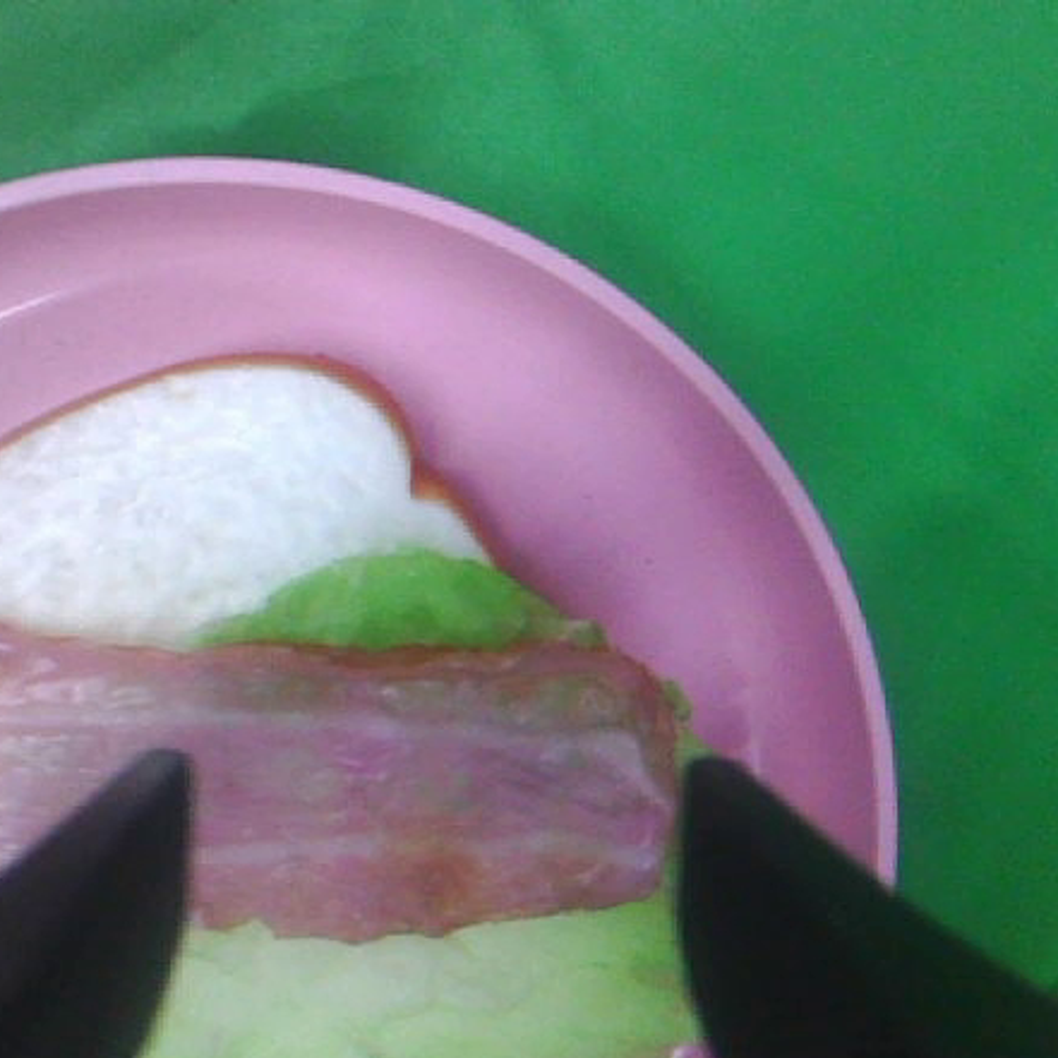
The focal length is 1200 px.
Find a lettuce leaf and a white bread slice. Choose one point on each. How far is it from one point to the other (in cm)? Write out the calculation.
Lettuce leaf: at (399, 1056), depth: about 18.5 cm
White bread slice: at (159, 505), depth: about 17.7 cm
Offset in the image plane: about 9.1 cm
Depth offset = 18.5 - 17.7 = 0.8 cm
Total distance = sqrt(offset in the image plane^2 + depth offset^2) = sqrt(9.1^2 + 0.8^2) = 9.1 cm
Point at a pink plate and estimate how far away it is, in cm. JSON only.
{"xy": [636, 409], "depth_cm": 19.0}
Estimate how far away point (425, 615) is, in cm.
18.1
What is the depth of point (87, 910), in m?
0.09
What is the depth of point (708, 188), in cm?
21.1
